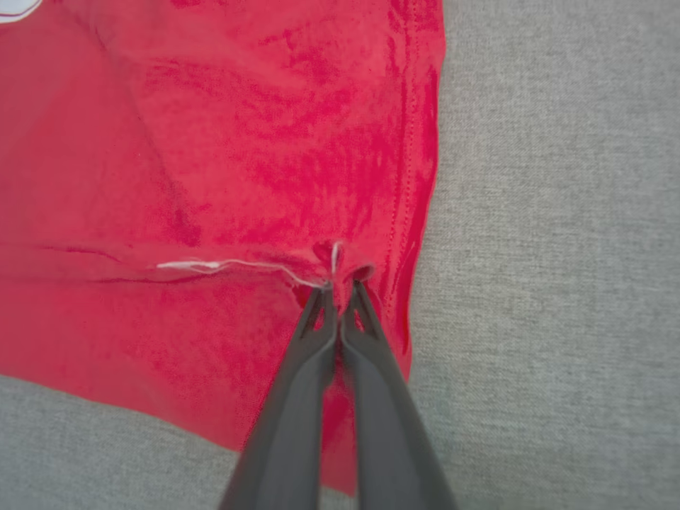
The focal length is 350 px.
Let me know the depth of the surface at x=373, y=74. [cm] Approximately 15.2 centimeters
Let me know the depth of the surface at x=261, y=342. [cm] Approximately 13.7 centimeters
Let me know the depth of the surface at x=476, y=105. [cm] Approximately 14.5 centimeters
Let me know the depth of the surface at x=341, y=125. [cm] Approximately 14.9 centimeters
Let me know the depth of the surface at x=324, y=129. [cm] Approximately 15.0 centimeters
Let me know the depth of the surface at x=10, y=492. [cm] Approximately 14.7 centimeters
